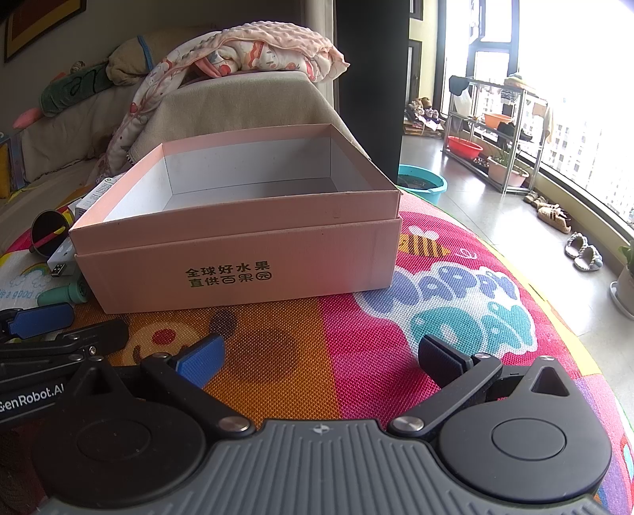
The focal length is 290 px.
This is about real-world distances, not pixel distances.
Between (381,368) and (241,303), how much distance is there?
92 mm

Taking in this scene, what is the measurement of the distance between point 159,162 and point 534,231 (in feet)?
5.87

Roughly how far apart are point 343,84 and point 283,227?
882 mm

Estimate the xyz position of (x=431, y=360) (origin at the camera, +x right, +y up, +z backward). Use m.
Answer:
(0.048, -0.040, -0.118)

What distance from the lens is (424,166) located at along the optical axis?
208.2cm

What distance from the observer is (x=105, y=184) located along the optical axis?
24.0 cm

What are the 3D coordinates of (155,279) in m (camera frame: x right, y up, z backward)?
(-0.091, -0.007, -0.145)

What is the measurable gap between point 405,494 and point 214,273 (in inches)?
5.74

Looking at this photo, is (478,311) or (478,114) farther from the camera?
(478,114)

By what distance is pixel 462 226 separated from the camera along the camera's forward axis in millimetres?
302

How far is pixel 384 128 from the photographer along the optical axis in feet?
3.17

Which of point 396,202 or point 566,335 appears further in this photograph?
point 566,335

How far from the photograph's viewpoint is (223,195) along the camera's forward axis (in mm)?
308

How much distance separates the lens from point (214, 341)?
116 mm

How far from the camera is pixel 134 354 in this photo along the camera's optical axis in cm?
14.2

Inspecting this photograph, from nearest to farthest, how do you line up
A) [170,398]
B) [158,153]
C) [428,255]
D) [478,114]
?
[170,398] < [428,255] < [158,153] < [478,114]

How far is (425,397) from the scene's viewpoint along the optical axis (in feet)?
0.42

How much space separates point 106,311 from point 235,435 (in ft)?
0.55

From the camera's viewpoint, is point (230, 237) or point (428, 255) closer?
point (230, 237)

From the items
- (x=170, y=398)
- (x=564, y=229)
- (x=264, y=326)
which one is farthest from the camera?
(x=564, y=229)

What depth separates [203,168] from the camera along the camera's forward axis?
12.09 inches

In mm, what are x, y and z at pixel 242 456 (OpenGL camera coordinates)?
(-14, -35, -45)

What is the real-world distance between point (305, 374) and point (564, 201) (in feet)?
7.01
